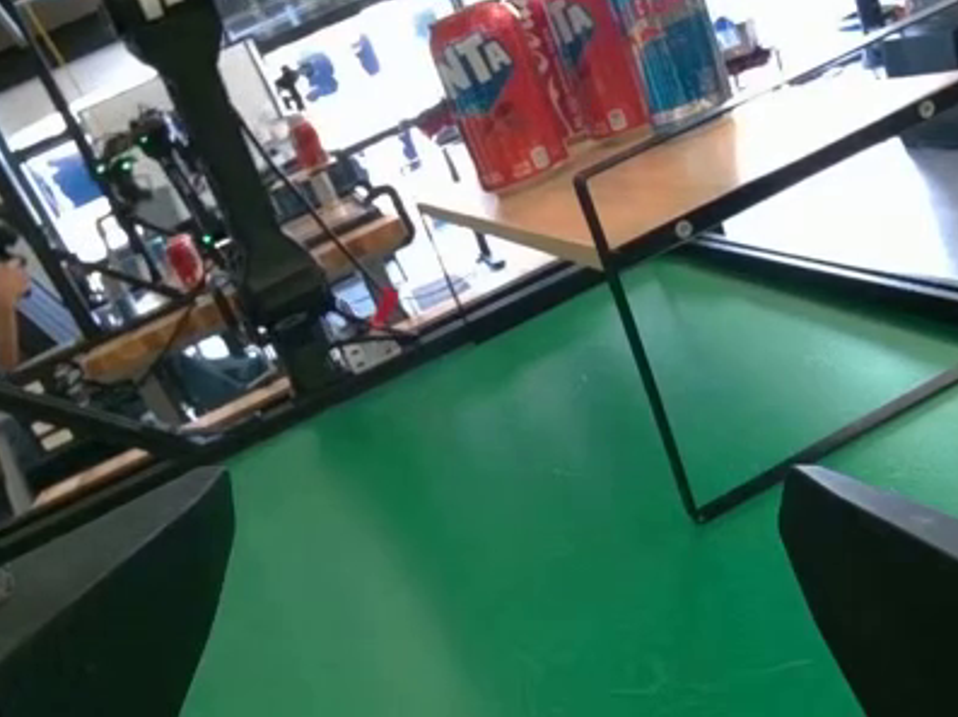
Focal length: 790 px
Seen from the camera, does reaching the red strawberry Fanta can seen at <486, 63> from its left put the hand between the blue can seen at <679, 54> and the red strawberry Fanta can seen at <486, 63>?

no

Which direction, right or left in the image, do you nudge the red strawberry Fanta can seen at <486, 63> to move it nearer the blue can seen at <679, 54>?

right

